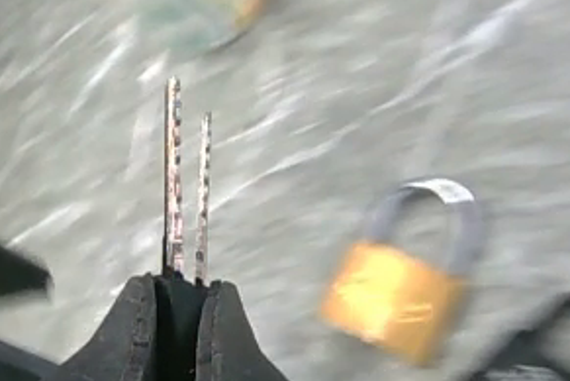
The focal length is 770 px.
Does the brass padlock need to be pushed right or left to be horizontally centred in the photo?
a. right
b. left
b
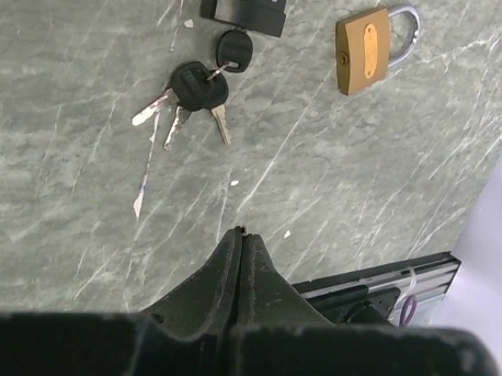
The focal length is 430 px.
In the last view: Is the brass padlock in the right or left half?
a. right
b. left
a
